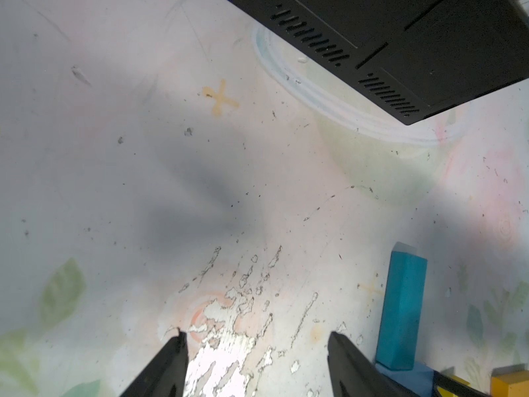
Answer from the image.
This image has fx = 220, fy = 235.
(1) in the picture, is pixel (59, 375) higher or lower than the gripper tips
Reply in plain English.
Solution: In the picture, pixel (59, 375) appears lower than the gripper tips.
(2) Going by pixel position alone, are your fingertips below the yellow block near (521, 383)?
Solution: No.
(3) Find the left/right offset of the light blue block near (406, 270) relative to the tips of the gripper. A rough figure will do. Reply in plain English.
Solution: My estimate is 5 inches to the right.
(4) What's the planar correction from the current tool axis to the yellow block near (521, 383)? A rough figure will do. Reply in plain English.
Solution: It's 12 inches to the right and 8 inches down in the gripper's frame.
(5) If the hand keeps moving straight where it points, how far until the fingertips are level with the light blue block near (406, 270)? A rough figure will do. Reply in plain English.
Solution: 3 inches along the approach axis.
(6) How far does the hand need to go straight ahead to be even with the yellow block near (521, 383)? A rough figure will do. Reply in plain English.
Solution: 3 inches in the pointing direction.
